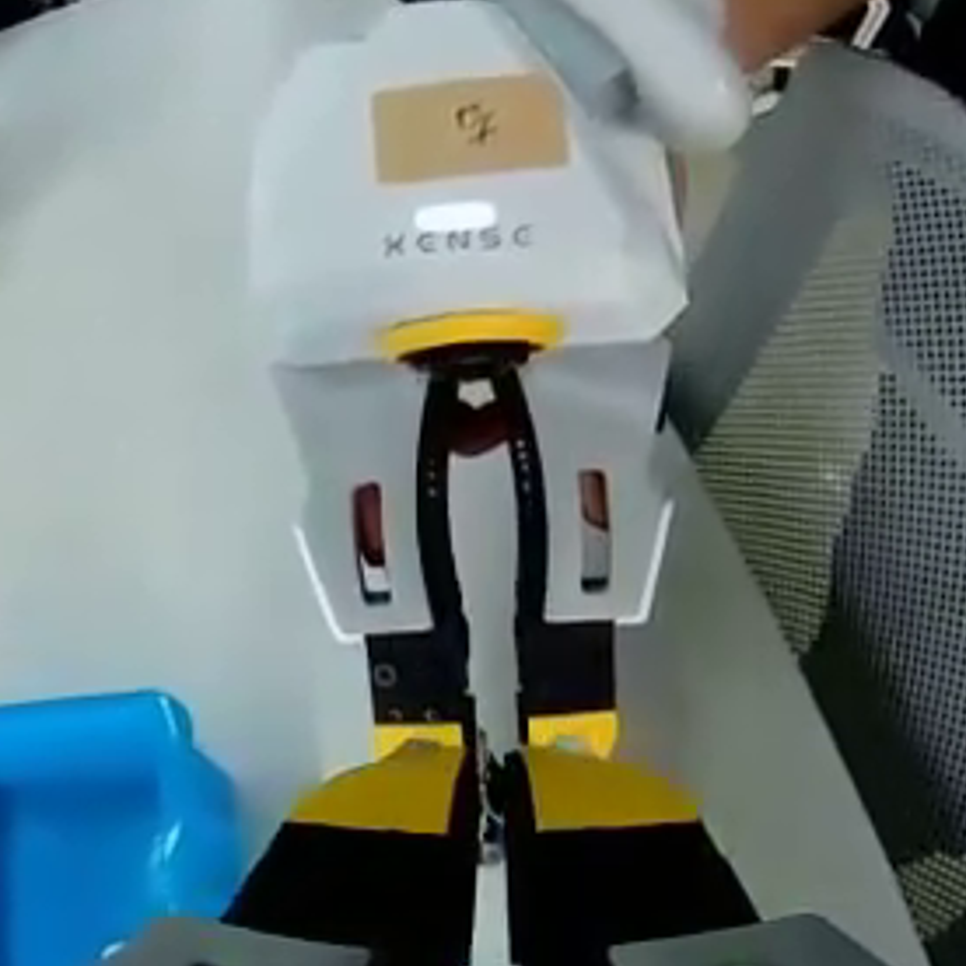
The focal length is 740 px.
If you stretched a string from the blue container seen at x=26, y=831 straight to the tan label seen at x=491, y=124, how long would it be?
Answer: 25.5 cm
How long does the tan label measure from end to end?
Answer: 2.5 cm
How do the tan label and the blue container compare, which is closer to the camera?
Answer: the tan label
